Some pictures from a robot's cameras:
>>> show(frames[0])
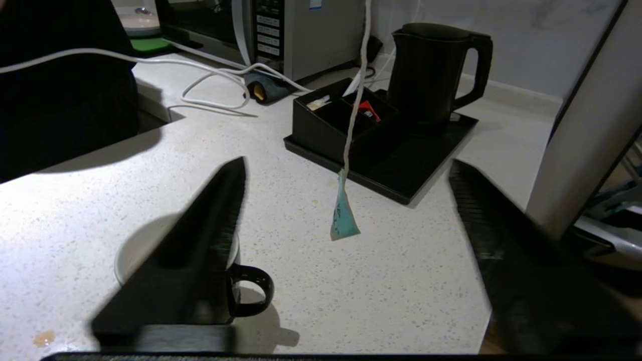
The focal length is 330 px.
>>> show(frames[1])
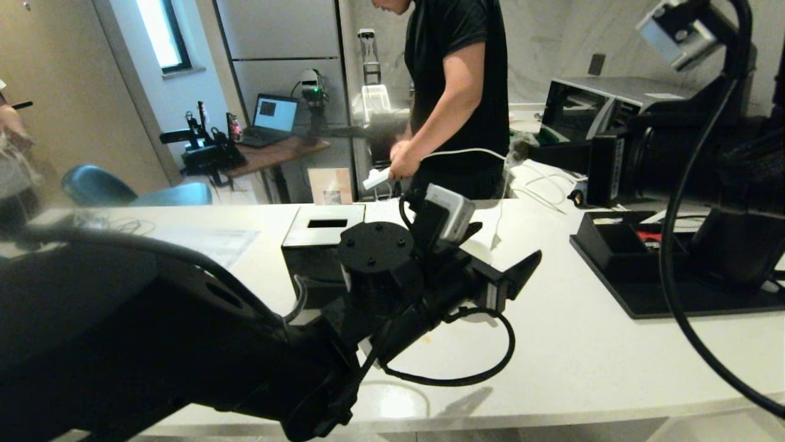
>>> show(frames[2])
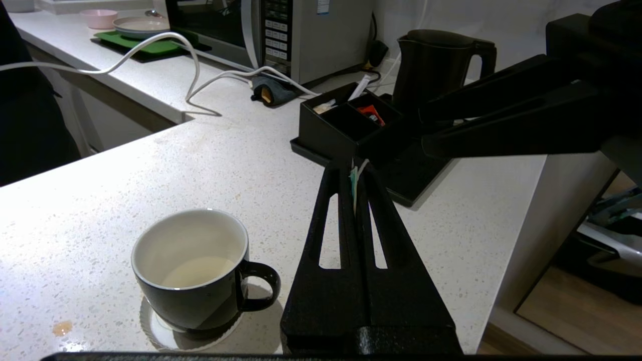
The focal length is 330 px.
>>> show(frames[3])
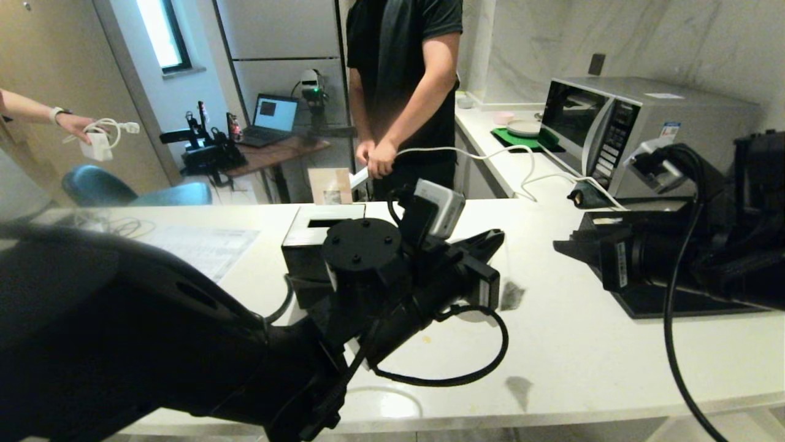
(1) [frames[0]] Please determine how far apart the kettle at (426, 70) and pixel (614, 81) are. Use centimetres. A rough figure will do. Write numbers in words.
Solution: Forty-six centimetres.
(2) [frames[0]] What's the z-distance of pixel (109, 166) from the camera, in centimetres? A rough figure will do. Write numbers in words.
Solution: Forty-nine centimetres.
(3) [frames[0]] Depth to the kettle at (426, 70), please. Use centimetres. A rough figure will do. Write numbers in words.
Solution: Fifty-seven centimetres.
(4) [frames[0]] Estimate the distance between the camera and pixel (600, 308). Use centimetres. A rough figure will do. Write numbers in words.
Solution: Seven centimetres.
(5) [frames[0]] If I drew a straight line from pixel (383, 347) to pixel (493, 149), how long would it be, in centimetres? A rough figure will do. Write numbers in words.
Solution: Forty-six centimetres.
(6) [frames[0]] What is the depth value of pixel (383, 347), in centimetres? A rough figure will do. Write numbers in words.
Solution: Thirty centimetres.
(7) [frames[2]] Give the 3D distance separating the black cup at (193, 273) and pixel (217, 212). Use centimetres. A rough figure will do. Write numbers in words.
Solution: Seven centimetres.
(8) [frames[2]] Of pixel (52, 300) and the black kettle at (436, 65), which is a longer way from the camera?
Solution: The black kettle at (436, 65).
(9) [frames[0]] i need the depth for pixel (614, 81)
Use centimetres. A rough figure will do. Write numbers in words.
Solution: Sixty-nine centimetres.
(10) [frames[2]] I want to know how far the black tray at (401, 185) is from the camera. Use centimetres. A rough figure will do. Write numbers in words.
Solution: Fifty-one centimetres.
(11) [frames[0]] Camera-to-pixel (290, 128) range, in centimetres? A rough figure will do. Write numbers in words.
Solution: Sixty-three centimetres.
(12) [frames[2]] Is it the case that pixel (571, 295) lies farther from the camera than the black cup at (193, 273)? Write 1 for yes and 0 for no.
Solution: 1
